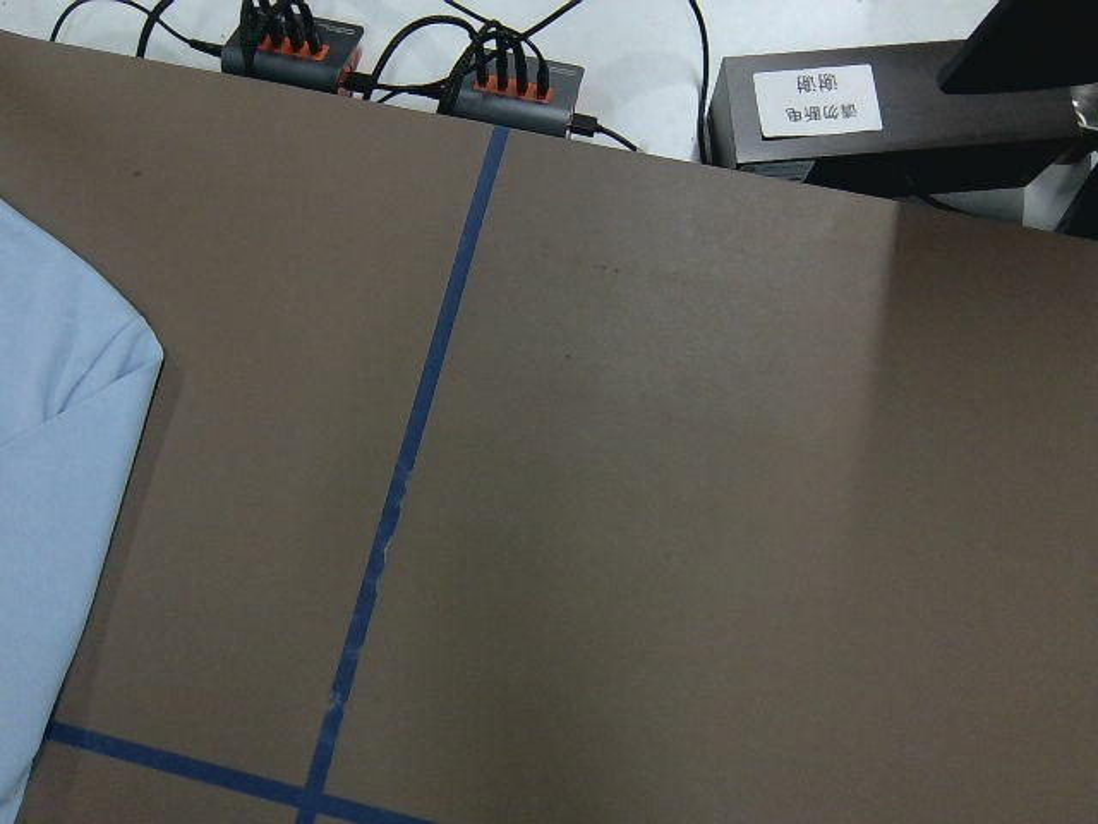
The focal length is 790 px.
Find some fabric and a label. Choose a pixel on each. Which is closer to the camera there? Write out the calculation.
Fabric: at (81, 359), depth ≈ 47.3 cm
Label: at (829, 98), depth ≈ 53.1 cm
Depths: 47.3 < 53.1
Answer: fabric
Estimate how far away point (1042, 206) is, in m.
0.591
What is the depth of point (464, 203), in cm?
48.6
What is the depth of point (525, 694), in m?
0.424
